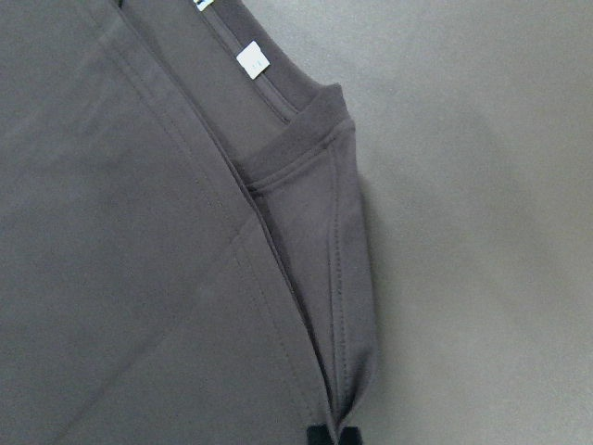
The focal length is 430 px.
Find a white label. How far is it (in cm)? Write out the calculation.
Location: (252, 59)
Opposite edges: (244, 48), (261, 71)
Span in the image = sqrt((261 - 244)^2 + (71 - 48)^2) = 29 px
Physical span: about 1.7 cm
Depth = focal length * physical span / span in the image = 430 * 1.7 / 29 = 25.2 cm
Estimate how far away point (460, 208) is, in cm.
22.0
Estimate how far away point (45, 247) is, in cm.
26.1
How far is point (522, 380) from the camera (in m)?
0.21
